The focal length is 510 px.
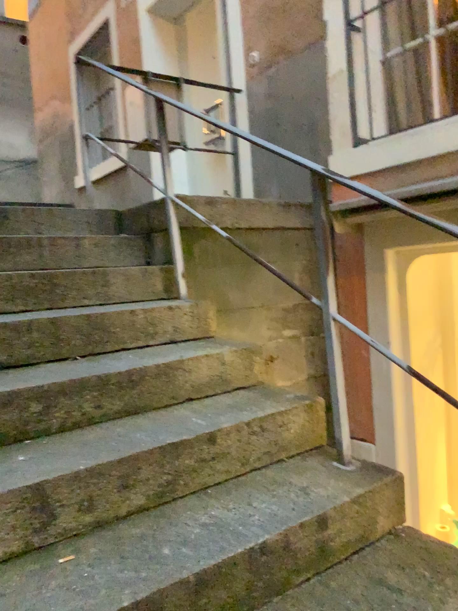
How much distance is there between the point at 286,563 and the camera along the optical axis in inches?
49.3

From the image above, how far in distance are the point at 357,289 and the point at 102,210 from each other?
154cm

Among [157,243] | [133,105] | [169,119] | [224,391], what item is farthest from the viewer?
[169,119]

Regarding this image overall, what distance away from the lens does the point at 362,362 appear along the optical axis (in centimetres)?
290

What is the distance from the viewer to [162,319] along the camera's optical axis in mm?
2109

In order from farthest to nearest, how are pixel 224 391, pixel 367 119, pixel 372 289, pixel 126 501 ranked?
pixel 367 119, pixel 372 289, pixel 224 391, pixel 126 501

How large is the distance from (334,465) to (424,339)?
162 centimetres

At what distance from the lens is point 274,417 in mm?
1654

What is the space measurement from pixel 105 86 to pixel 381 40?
1.80 meters

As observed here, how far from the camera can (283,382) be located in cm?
286

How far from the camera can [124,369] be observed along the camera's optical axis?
1.68 m

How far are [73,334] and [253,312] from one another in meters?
1.15

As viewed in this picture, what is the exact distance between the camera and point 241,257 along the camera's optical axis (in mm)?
2699

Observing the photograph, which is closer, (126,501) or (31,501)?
(31,501)

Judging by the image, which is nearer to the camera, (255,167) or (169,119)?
(255,167)

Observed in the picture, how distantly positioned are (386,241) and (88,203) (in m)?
1.71

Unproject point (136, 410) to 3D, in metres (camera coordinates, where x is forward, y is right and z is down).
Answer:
(1.68, -0.31, 0.37)

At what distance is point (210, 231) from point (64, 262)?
72 centimetres

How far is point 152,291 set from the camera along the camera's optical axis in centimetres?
242

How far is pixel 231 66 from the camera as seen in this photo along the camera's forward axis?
144 inches

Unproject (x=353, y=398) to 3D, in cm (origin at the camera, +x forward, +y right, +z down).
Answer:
(297, 74, 59)

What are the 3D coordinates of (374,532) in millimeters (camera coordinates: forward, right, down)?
(1479, 429, 683)

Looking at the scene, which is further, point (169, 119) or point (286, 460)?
point (169, 119)
